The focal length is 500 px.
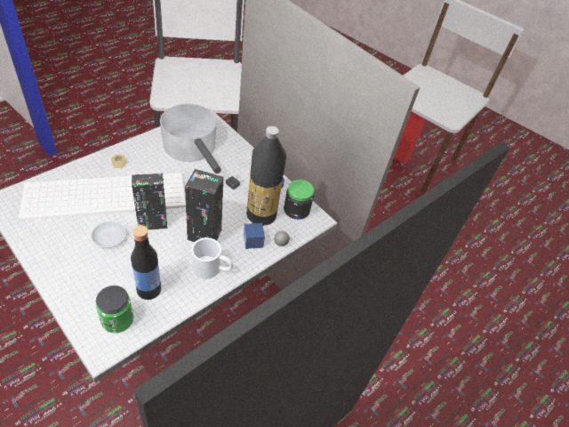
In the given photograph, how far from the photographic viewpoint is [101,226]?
4.396 feet

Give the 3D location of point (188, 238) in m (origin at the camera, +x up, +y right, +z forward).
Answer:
(-0.068, -0.259, 1.355)

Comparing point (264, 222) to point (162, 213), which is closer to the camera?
point (162, 213)

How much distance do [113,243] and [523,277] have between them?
6.656ft

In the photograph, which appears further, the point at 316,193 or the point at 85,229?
the point at 316,193

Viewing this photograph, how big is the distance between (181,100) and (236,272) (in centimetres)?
129.7

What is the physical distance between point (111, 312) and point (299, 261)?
104.3 centimetres

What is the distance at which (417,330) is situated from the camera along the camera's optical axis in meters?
2.23

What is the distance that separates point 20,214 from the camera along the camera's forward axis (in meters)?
1.33

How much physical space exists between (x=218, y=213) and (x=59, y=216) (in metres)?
0.44

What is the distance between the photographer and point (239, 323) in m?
0.64

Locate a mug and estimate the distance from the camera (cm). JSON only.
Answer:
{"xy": [206, 253], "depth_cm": 131.9}

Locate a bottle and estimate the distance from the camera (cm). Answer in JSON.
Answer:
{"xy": [145, 265], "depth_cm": 112.5}

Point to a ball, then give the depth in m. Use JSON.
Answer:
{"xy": [282, 238], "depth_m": 1.355}

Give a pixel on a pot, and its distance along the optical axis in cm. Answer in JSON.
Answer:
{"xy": [189, 127], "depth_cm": 165.9}

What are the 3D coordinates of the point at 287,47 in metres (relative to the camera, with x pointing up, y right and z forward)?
(0.499, 0.009, 1.516)

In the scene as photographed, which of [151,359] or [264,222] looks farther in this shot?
[151,359]

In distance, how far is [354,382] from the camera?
1539 millimetres

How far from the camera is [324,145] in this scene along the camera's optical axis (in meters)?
1.59

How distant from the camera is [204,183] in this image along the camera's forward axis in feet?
3.98

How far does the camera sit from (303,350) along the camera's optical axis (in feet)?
2.90
